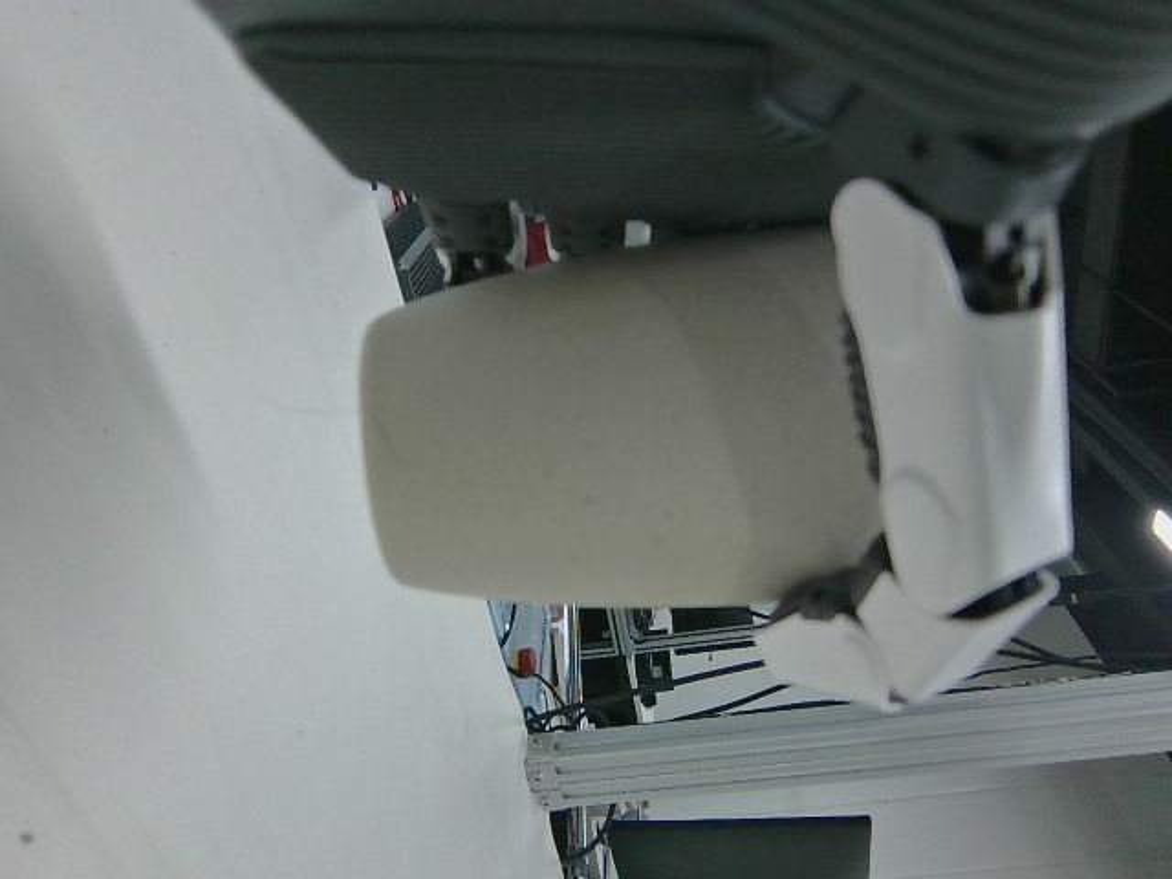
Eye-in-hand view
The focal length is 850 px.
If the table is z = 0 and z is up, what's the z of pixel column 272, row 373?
0 millimeters.
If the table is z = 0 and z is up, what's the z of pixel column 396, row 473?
125 millimeters.
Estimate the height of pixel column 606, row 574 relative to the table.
154 millimeters.
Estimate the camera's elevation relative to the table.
167 millimeters.
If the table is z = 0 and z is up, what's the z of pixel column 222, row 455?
0 millimeters.
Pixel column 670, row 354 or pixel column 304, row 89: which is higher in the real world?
Pixel column 670, row 354.
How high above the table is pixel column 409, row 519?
126 millimeters.
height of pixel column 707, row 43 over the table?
173 millimeters.
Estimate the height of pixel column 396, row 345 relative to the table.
126 millimeters.
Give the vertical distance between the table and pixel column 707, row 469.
169 millimeters.
